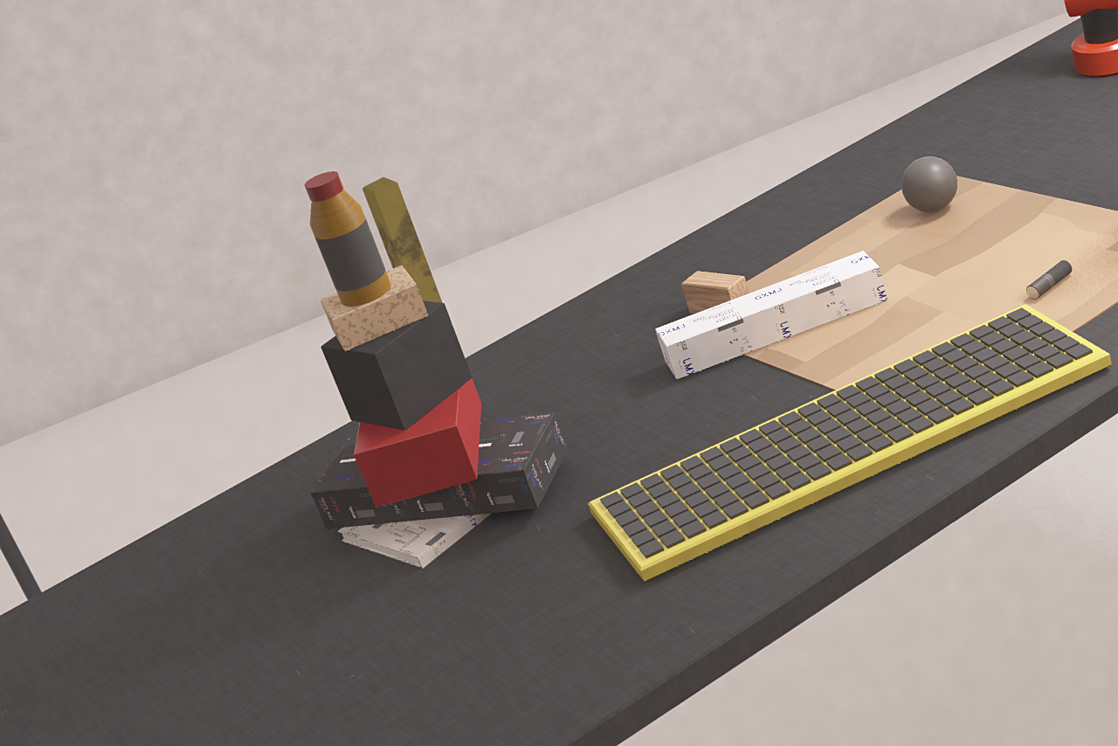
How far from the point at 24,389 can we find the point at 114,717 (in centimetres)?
311.3

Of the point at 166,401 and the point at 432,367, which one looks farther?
the point at 166,401

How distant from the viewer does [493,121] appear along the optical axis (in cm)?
457.0

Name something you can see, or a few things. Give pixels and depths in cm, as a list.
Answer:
- box (771, 314): 173.8 cm

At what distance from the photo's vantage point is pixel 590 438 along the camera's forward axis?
170.3 cm

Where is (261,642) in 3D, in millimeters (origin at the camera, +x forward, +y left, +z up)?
(1567, 253, -229)

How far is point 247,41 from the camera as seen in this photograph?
4.333 metres

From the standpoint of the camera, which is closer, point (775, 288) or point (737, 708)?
point (775, 288)

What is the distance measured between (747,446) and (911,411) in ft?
0.464

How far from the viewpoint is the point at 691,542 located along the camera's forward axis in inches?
57.87

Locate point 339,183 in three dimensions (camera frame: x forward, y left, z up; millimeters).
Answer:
(1535, 183, 158)

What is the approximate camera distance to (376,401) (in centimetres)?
158.8

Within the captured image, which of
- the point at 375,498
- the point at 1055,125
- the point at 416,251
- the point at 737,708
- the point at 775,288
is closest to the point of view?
the point at 375,498

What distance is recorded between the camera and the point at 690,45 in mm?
4638

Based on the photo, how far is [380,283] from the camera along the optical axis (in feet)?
5.139

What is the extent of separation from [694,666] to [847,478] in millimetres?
227

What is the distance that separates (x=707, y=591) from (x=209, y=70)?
3174 millimetres

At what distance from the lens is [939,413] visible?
151.8cm
